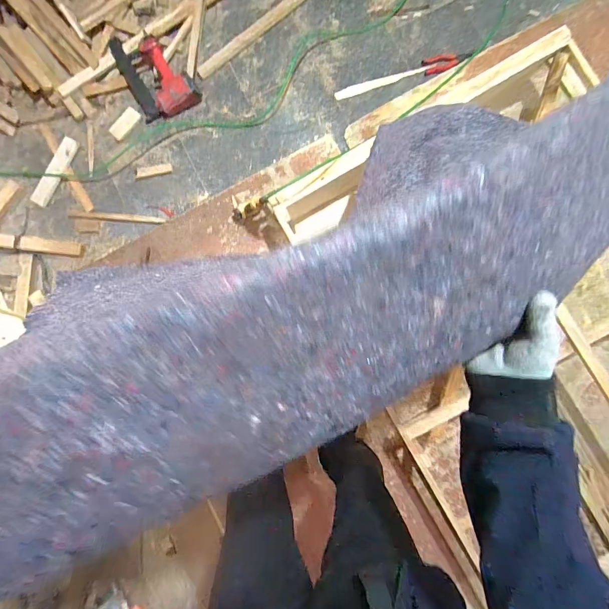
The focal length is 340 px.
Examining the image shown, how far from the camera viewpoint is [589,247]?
36.5 centimetres

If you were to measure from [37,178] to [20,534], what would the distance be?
5.323 ft

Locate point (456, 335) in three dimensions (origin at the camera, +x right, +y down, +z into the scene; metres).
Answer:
(0.133, 0.027, 0.296)

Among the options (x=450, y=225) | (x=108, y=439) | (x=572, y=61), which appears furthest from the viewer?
(x=572, y=61)

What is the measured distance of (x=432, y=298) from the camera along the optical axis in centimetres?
27.9

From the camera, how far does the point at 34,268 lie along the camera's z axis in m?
1.331

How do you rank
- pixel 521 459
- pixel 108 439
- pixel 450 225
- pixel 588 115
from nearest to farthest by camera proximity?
1. pixel 108 439
2. pixel 450 225
3. pixel 521 459
4. pixel 588 115

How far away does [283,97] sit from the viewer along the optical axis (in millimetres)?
1372

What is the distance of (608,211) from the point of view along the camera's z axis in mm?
398

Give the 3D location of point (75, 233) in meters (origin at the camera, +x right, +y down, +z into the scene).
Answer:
(-0.906, -0.283, 1.344)

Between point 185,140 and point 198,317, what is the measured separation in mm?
1373

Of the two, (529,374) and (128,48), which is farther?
(128,48)

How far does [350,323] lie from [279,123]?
4.356 feet

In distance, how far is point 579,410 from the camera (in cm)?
121.0

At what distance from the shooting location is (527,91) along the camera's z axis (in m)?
1.218

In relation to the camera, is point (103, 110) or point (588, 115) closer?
point (588, 115)

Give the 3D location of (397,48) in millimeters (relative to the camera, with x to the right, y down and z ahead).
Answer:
(383, -1053, 1397)

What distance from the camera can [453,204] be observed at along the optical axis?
26.7cm

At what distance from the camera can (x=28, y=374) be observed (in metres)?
0.228

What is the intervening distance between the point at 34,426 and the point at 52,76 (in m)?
1.722

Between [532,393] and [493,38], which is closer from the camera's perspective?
[532,393]

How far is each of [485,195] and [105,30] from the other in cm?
180.2

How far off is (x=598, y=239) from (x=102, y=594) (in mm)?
1764
